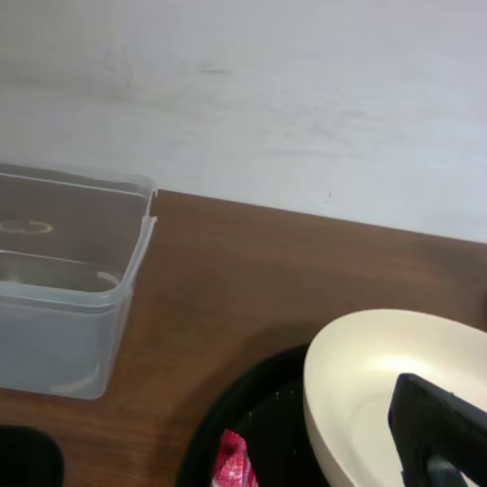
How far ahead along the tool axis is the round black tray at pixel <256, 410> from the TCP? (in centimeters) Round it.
15cm
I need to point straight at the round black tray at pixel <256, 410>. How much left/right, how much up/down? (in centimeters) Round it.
Right 5cm, down 16cm
